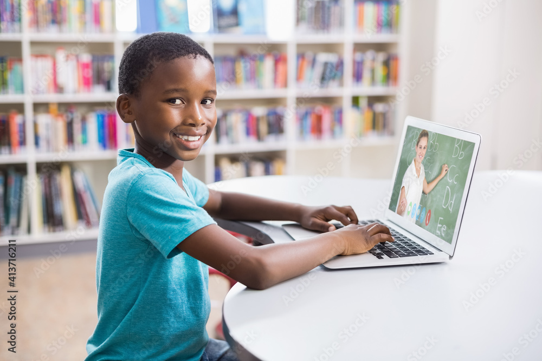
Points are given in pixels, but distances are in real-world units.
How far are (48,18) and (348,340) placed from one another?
9.27 ft

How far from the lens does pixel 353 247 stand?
1.00 metres

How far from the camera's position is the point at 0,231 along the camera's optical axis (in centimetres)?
292

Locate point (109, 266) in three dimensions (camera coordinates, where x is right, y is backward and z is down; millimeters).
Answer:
(-297, -937, 158)

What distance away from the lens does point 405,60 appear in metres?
3.61

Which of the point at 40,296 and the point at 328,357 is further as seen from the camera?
the point at 40,296

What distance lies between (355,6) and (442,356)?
10.4 feet

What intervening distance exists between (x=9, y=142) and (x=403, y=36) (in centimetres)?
263

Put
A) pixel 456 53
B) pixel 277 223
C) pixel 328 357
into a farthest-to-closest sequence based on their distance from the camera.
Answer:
pixel 456 53, pixel 277 223, pixel 328 357

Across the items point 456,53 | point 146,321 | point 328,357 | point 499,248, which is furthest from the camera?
point 456,53

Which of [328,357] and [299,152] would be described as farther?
[299,152]

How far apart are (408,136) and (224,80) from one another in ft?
7.12

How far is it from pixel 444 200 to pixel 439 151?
109 mm

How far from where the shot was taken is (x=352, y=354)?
2.22ft

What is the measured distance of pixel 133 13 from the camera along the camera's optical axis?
3135 mm

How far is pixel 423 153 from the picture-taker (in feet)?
3.73

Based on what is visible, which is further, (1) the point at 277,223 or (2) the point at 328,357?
(1) the point at 277,223

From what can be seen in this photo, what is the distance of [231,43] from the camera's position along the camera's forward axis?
3.48 meters

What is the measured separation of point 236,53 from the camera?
350 cm

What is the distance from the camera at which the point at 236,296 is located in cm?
85

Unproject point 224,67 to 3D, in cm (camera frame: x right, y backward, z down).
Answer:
(-30, -322, -72)

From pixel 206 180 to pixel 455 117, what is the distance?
1.73 metres

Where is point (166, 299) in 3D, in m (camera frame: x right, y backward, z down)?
(-0.19, -0.93, 0.22)
